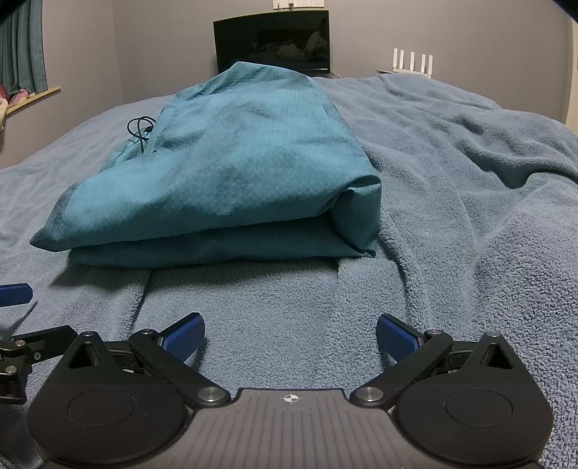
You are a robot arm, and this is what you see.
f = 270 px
How far does pixel <84, 161> lie from the point of view of this shot?
Answer: 0.501 meters
From the camera's point of view, is pixel <214, 309> more than 0.28 meters away? Answer yes or no.
Answer: no
Find the depth of pixel <87, 137>.
Answer: 0.676 meters
Work out how far pixel <487, 114> is from the camera's viewpoint.
Answer: 0.310 meters
